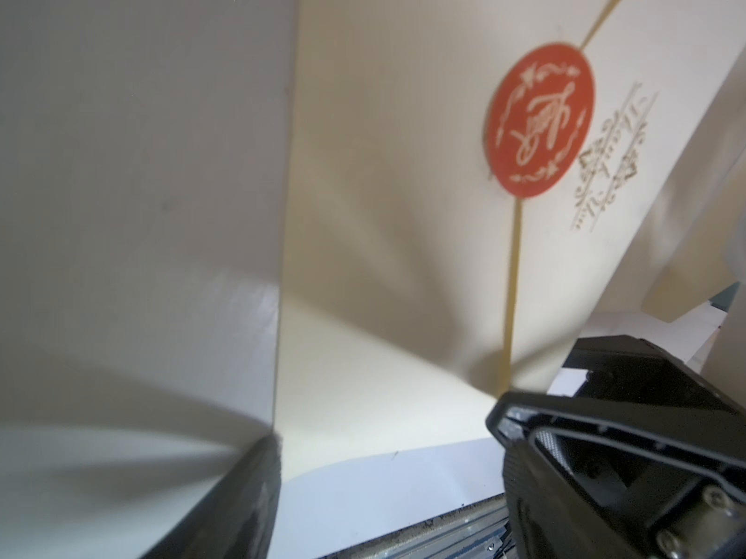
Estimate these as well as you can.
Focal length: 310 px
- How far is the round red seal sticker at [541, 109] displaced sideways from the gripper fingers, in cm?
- 3.5 centimetres right
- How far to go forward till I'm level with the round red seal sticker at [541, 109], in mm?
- About 20 millimetres
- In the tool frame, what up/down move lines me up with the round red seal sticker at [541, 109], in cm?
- 8.8 centimetres up
